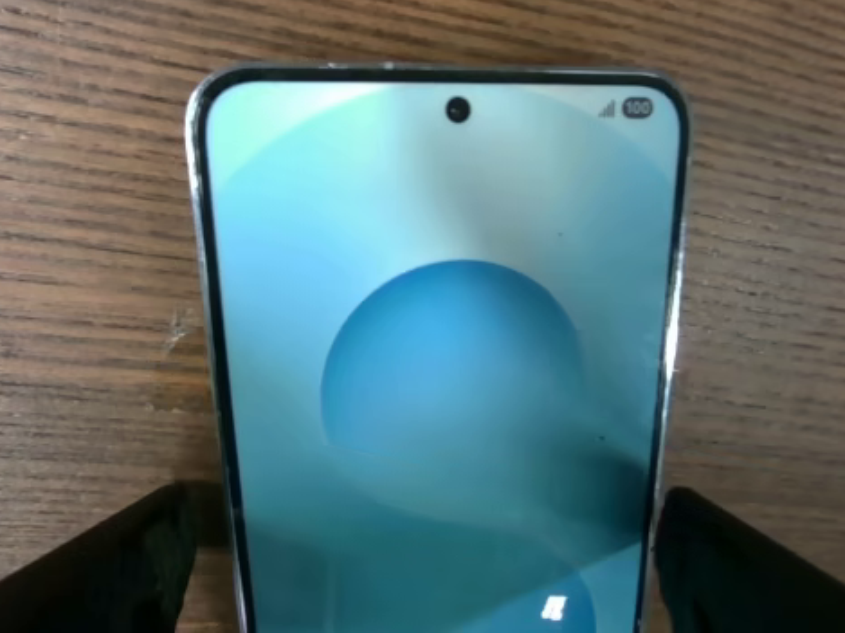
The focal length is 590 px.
What's the spacing between the jaw tips and the phone located at x=440, y=202? Report lengths in meters. A rough figure will do. -> 0.05
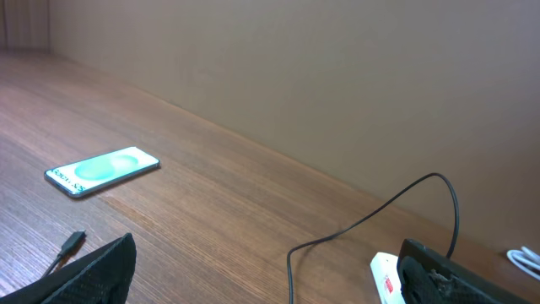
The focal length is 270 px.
What's the spacing between the jaw tips and the phone located at x=83, y=176? Report lengths in meters. A rough figure will do. -> 0.38
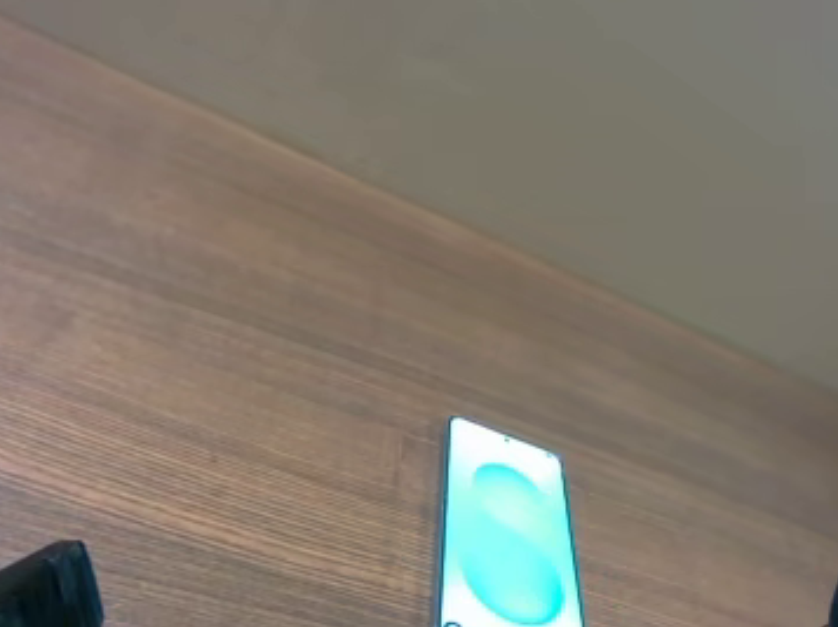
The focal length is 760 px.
What's the spacing between the jaw tips and the phone located at x=510, y=614? Report lengths in meters. A rough figure will do. -> 0.24
